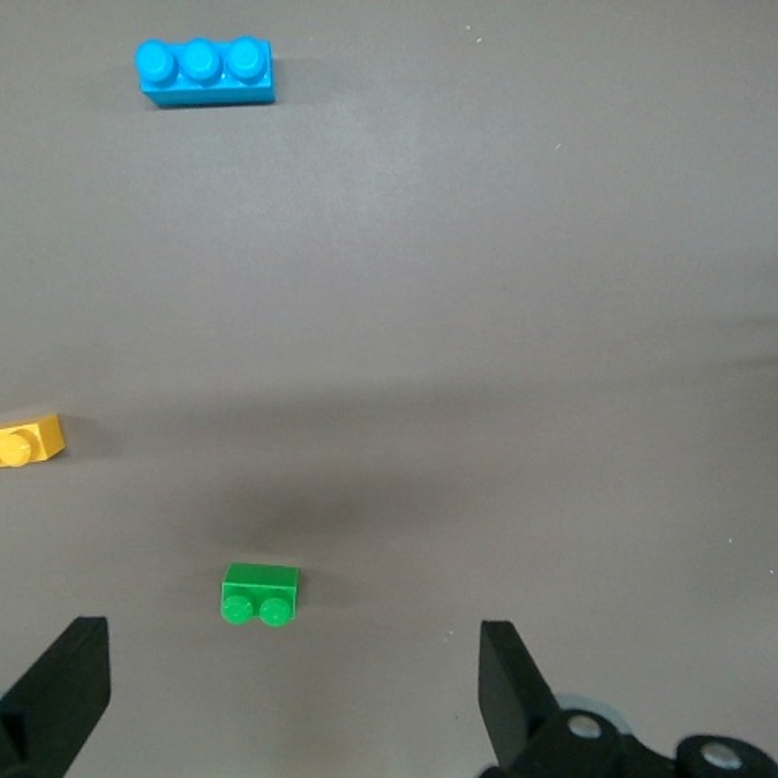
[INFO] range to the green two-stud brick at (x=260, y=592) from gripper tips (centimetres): 38
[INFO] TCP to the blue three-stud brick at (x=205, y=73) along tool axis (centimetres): 30
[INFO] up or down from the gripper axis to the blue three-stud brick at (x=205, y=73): up
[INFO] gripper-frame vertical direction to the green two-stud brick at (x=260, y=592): down
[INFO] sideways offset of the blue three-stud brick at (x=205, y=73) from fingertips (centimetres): left: 8
